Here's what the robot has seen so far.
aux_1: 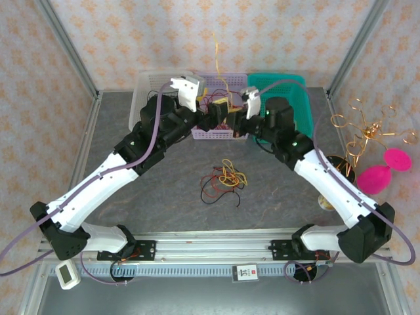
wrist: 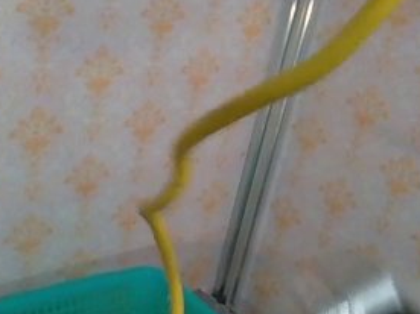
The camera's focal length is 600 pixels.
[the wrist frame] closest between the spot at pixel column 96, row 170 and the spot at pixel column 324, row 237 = spot at pixel column 96, row 170
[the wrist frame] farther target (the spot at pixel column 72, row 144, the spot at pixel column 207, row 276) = spot at pixel column 207, row 276
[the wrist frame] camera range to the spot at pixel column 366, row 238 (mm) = 775
